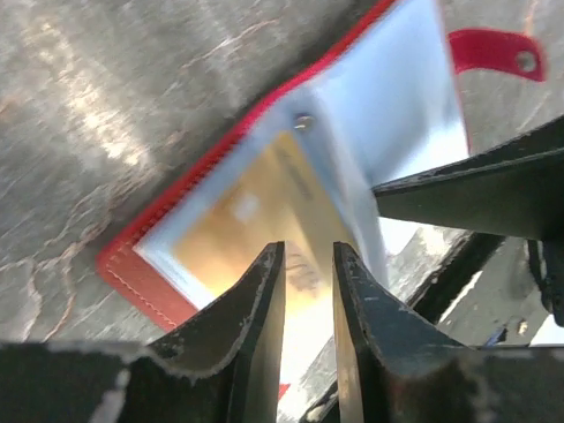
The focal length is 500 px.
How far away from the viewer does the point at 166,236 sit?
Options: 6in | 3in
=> 6in
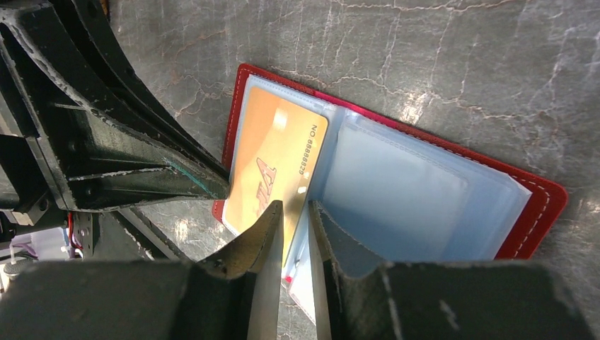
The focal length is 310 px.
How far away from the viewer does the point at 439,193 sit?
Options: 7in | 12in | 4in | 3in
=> 4in
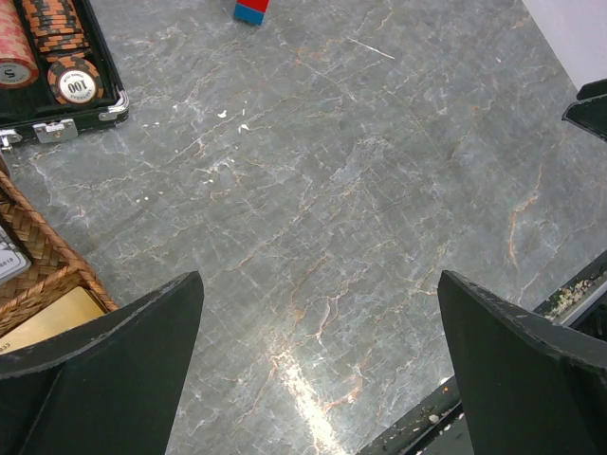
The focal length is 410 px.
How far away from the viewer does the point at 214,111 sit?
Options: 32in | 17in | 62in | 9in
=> 17in
